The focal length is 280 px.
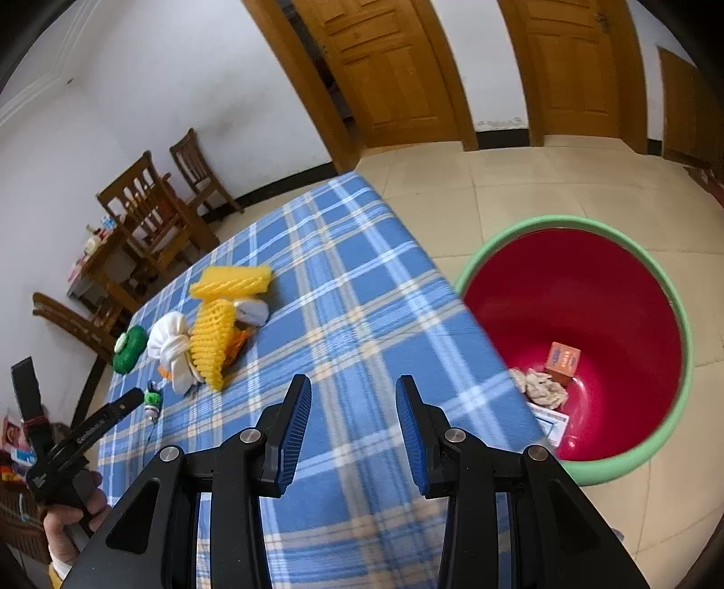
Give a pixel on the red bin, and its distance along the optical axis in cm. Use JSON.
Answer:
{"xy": [588, 280], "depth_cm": 24.0}

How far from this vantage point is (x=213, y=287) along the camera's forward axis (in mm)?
238

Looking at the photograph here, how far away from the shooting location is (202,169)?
6.234ft

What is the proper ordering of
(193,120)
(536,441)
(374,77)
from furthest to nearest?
(193,120)
(374,77)
(536,441)

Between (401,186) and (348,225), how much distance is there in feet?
4.278

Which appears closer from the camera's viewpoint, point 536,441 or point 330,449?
point 536,441

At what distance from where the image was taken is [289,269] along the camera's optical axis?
0.309m

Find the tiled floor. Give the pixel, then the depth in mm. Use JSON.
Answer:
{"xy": [542, 181], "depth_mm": 1045}

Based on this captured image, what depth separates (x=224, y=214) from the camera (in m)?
2.384

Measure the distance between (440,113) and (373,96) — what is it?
0.506 meters

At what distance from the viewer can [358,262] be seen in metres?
0.267

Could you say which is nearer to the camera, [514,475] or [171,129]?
[514,475]

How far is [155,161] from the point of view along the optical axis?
1.915 m

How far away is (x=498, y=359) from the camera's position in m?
0.156

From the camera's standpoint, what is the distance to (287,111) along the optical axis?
1498 mm

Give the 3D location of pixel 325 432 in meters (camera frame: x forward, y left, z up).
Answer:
(0.174, 0.020, -0.082)

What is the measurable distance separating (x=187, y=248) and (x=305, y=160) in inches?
53.61

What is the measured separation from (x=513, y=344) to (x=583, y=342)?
0.376 feet

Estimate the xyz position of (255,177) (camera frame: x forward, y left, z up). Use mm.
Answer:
(2018, 827, 1089)

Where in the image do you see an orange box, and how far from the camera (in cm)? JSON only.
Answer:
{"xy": [564, 357], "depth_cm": 32.0}
